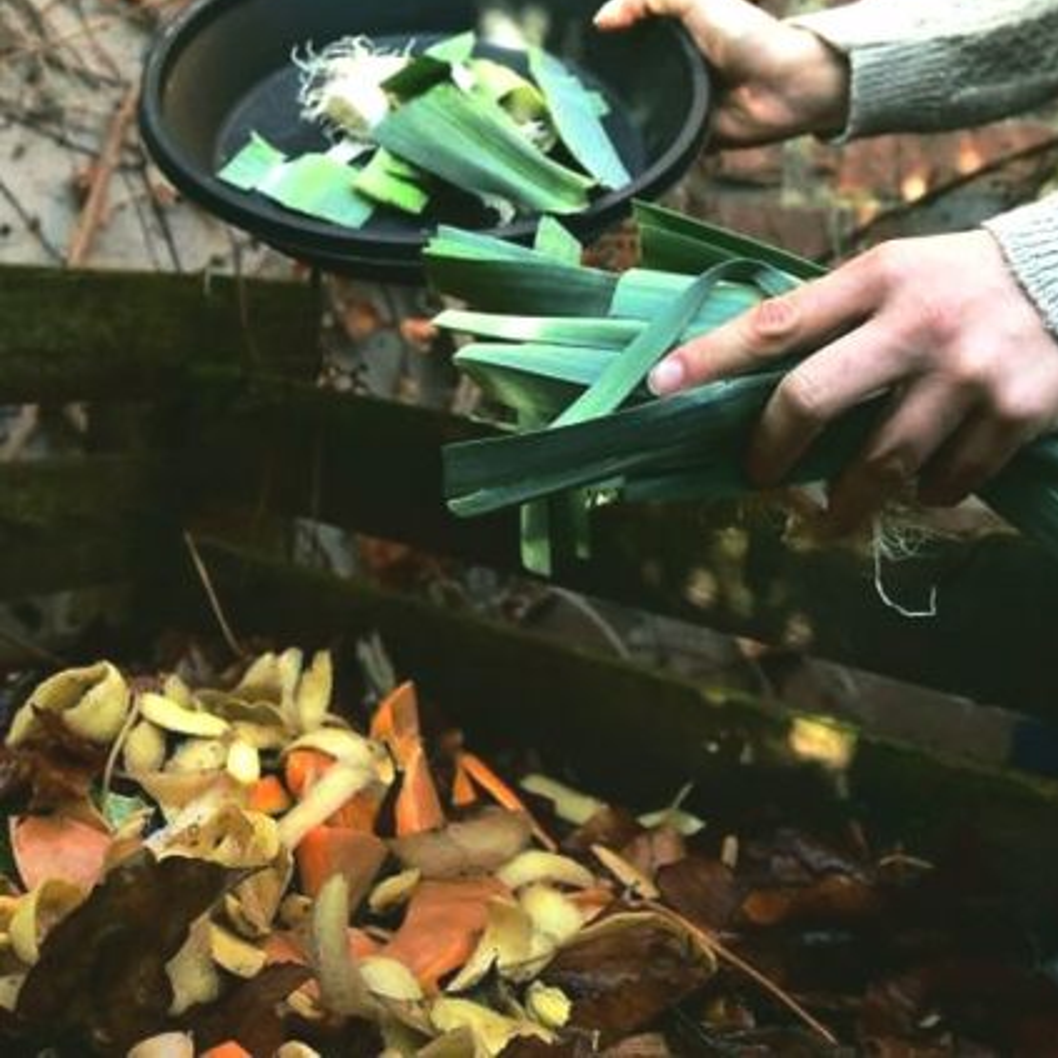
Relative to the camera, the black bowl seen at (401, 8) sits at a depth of 136.1 cm.
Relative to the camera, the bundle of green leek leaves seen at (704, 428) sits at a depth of 105.4 cm.
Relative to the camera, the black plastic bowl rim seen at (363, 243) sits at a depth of 117.6 cm.
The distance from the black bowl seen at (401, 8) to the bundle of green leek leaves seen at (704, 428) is 40.9 cm.
